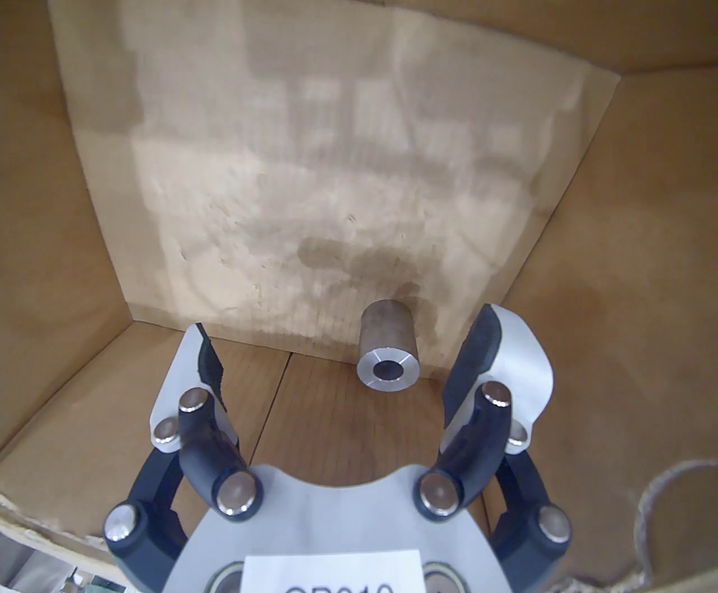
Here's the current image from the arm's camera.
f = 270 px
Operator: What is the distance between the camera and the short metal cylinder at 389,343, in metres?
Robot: about 0.169 metres
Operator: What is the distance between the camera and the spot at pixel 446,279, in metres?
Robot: about 0.188 metres
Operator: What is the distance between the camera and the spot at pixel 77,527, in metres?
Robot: about 0.129 metres
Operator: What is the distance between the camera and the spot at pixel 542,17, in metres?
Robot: about 0.100 metres
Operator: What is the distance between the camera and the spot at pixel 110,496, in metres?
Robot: about 0.144 metres
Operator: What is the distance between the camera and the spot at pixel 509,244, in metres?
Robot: about 0.171 metres
